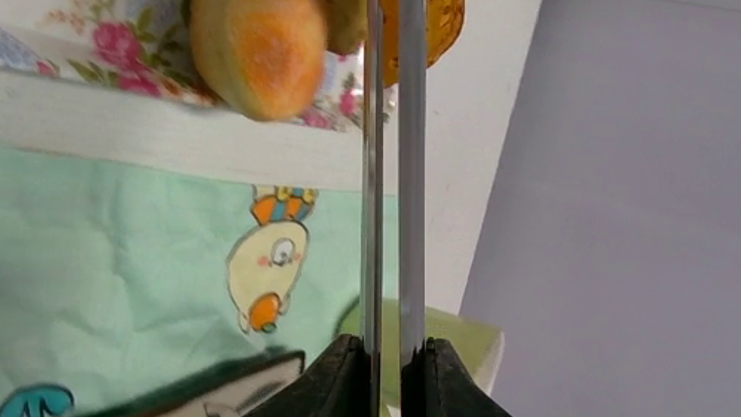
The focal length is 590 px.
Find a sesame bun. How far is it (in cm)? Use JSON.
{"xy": [259, 27], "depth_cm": 20.2}
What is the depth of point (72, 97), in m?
0.19
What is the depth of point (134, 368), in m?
0.25
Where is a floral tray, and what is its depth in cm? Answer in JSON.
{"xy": [80, 3], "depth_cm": 18.1}
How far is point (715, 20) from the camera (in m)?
0.67
